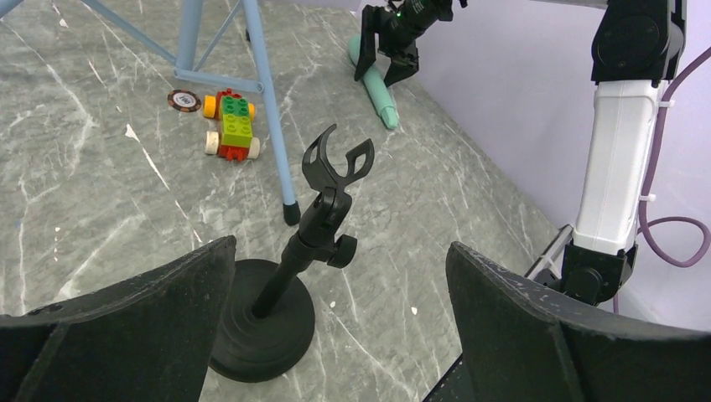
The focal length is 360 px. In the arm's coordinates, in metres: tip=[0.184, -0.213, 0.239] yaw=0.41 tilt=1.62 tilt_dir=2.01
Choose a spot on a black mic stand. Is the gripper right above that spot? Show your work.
Black mic stand: at (260, 331)
Going straight down, the gripper lands at: (224, 388)
Gap right in the picture: about 0.016 m
Gap up in the picture: about 0.045 m
Picture right, in the arm's axes = (cos(yaw), sin(yaw)) = (cos(0.41), sin(0.41)) = (0.917, 0.399)
Picture up, in the arm's axes = (-sin(yaw), cos(yaw)) = (-0.399, 0.917)
Move = gap right * picture right + gap up * picture up = 0.016 * (0.917, 0.399) + 0.045 * (-0.399, 0.917) = (-0.003, 0.048) m
New position = tip + move = (0.184, -0.213) + (-0.003, 0.048) = (0.181, -0.165) m
Length of the move = sqrt((-0.003)^2 + 0.048^2) = 0.048 m
Lined up (within 0.02 m)? 0.048 >= 0.02, so no
